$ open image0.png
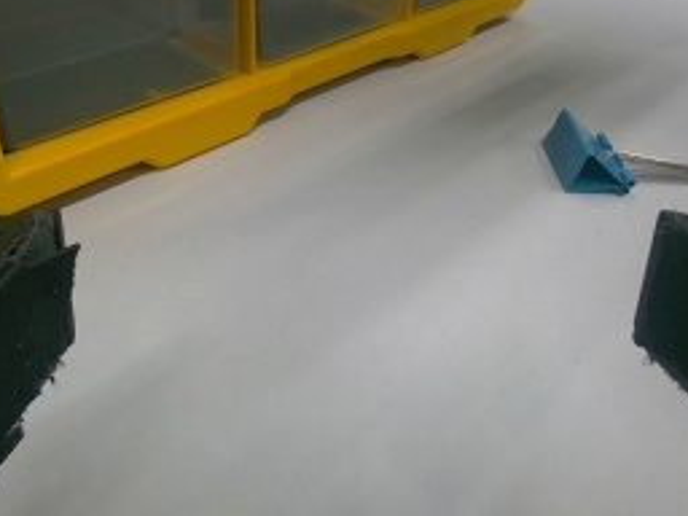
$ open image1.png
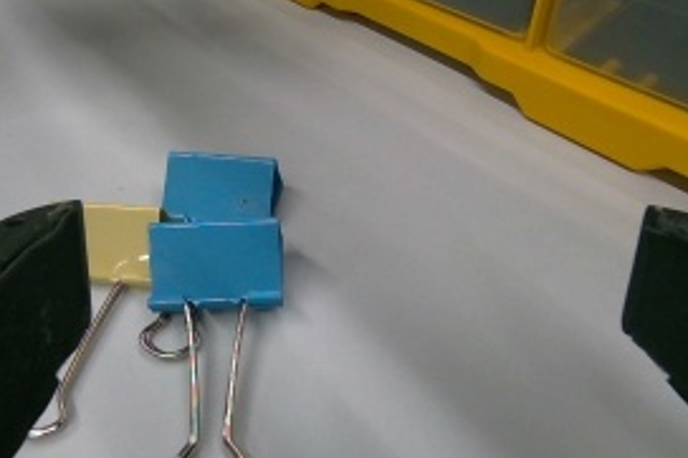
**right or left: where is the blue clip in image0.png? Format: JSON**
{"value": "right"}

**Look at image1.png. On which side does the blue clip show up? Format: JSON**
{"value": "left"}

